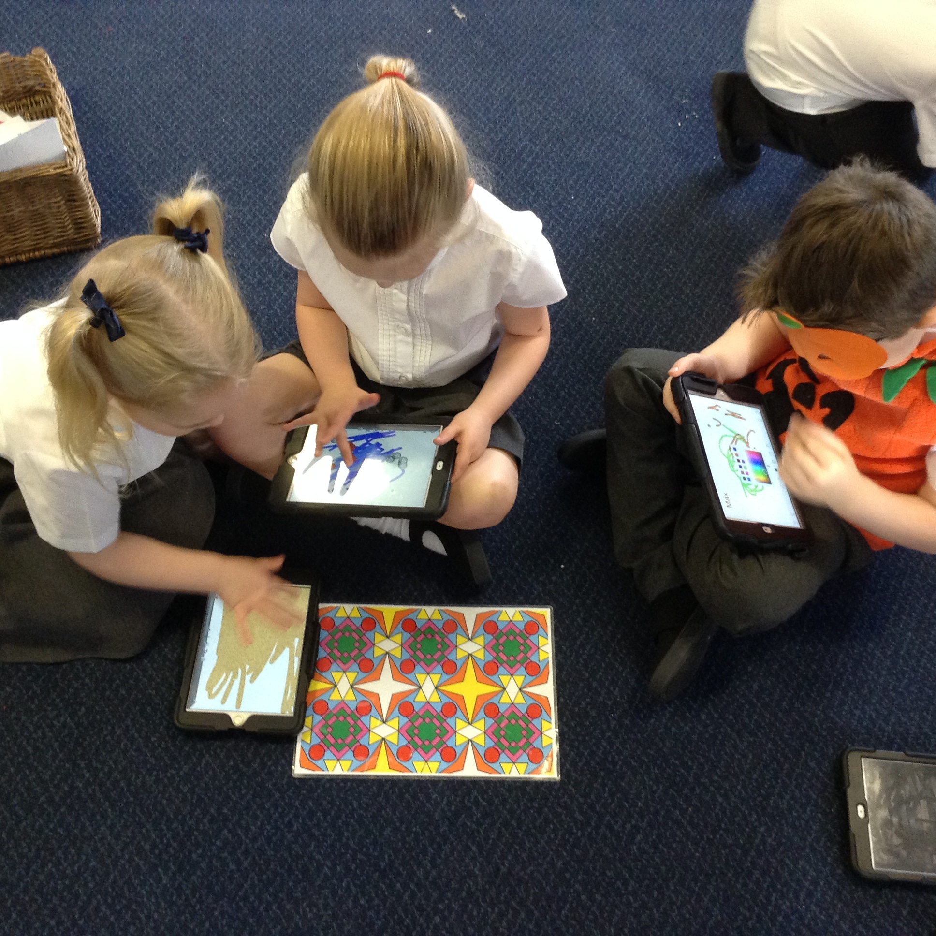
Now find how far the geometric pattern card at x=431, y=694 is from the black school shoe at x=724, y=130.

3 feet

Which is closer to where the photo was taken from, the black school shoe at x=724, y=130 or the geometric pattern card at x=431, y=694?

The geometric pattern card

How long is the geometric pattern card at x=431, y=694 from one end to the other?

1 foot

